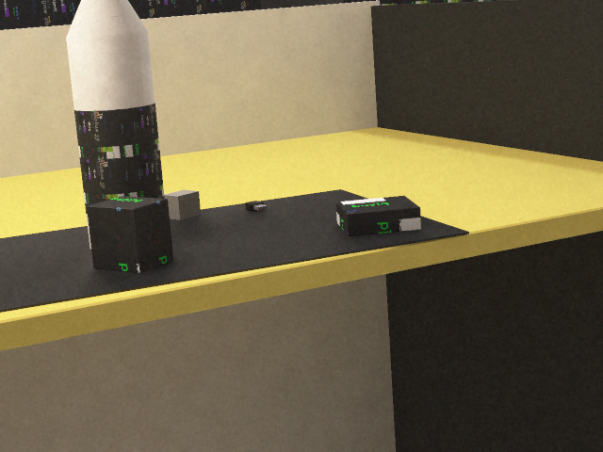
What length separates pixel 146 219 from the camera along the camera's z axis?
3.626ft

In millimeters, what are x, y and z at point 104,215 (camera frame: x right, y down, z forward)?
(-199, -11, 1111)

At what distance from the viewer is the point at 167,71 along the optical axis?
1.916m

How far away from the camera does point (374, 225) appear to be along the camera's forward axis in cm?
119.8

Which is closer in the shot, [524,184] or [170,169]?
[524,184]

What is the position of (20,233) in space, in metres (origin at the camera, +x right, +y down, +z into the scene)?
(-0.345, 0.009, 1.356)

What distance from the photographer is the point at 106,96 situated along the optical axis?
116.6 cm

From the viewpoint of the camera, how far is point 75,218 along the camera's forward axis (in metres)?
1.421

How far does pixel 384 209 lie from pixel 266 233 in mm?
140

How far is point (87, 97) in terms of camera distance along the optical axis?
1172mm

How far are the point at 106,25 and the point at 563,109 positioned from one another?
752 mm

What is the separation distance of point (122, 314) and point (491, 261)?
0.955 meters

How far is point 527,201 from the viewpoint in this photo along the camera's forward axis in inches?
52.15

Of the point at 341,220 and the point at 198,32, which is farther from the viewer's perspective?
the point at 198,32

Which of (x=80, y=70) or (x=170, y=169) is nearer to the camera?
(x=80, y=70)

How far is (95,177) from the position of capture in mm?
1190

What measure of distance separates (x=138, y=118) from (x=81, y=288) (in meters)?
0.218

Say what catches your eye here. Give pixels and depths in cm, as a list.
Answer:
- block (183,204): 135.5 cm
